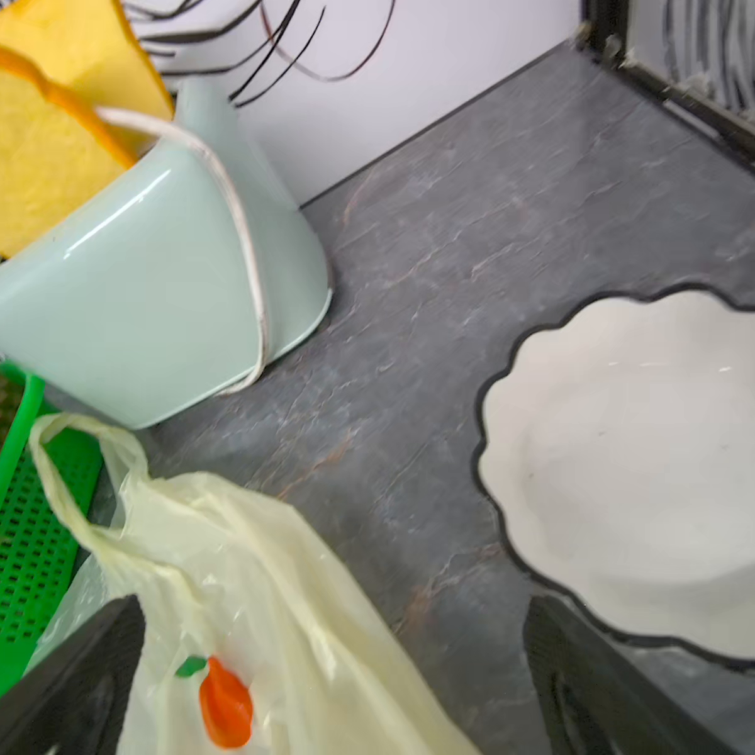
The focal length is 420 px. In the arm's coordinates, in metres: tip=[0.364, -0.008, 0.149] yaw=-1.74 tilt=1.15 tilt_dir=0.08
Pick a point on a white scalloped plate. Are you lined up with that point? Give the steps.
White scalloped plate: pixel (692, 458)
Where the gripper would land if it went straight down: (483, 658)
Gap right in the picture: about 0.104 m
Gap up in the picture: about 0.067 m
Picture right, in the arm's axes = (cos(yaw), sin(yaw)) = (cos(-1.74), sin(-1.74)) = (-0.168, -0.986)
Picture up, in the arm's axes = (-sin(yaw), cos(yaw)) = (0.986, -0.168)
Move = gap right * picture right + gap up * picture up = 0.104 * (-0.168, -0.986) + 0.067 * (0.986, -0.168) = (0.049, -0.114) m
Goal = tip + move = (0.364, -0.008) + (0.049, -0.114) = (0.413, -0.122) m
Length of the move = sqrt(0.049^2 + (-0.114)^2) = 0.124 m
Lined up (within 0.02 m)? 0.124 >= 0.02, so no
